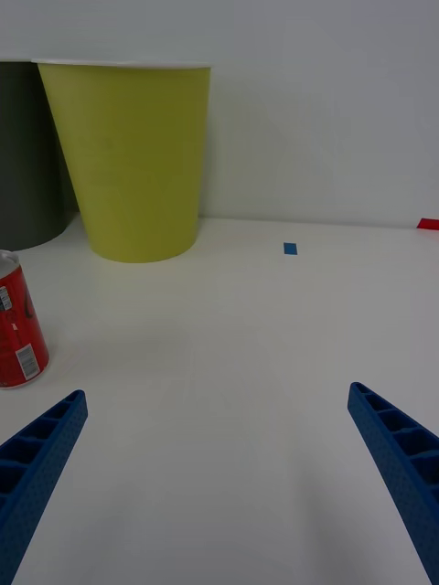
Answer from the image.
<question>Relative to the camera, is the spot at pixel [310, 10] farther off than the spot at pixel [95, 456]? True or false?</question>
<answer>True.</answer>
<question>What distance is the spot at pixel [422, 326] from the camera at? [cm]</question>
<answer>38.2</answer>
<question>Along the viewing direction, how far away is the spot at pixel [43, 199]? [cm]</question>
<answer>49.9</answer>
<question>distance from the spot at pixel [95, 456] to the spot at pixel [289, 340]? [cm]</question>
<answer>20.2</answer>
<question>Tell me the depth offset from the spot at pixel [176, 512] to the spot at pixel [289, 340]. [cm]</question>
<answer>13.8</answer>
